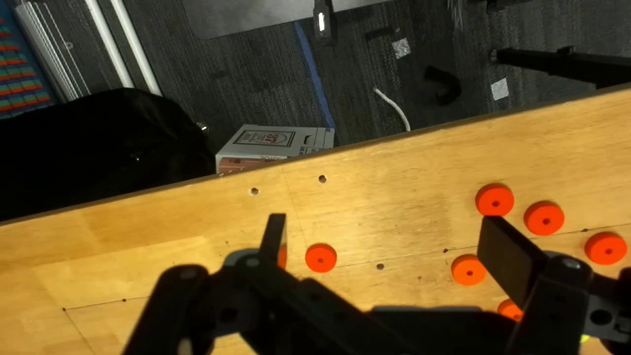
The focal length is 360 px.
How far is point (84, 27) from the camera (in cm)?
119.3
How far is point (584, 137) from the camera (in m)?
0.35
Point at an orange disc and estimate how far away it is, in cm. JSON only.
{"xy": [605, 245], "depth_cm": 38.5}
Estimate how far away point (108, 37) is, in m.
1.20
